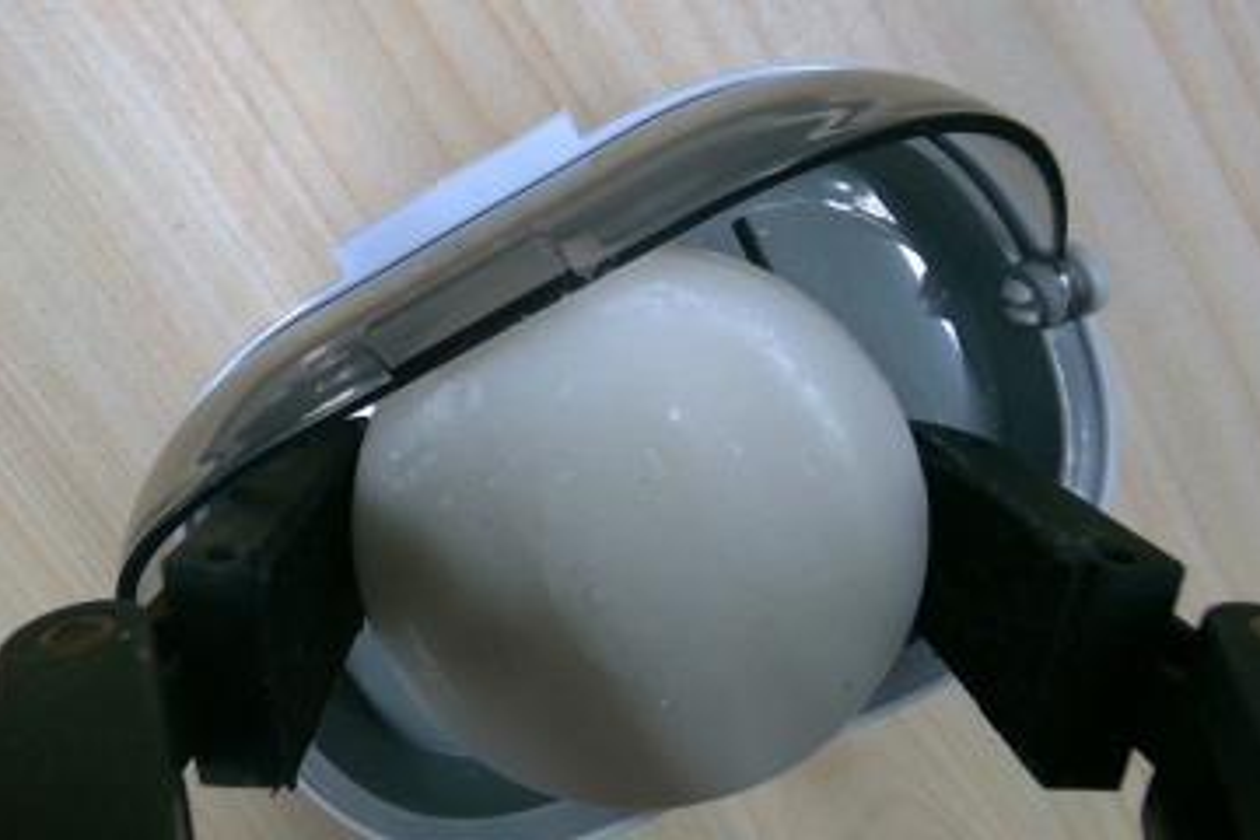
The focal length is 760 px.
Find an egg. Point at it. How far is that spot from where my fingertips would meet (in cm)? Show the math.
Where the fingertips would meet: pixel (622, 463), depth ≈ 11.2 cm
Egg: pixel (635, 526), depth ≈ 7.5 cm
Forward = object depth - fingertip depth = 7.5 - 11.2 = -3.7 cm
Right of the fingertips ≈ -0.2 cm
Down from the fingertips ≈ 0.4 cm
Straight-line distance = √(forward² + right² + down²) = √((-3.7)² + (-0.2)² + 0.4²) = 3.7 cm
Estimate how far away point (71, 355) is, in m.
0.147
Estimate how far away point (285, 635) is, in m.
0.069
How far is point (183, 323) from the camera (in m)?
0.146
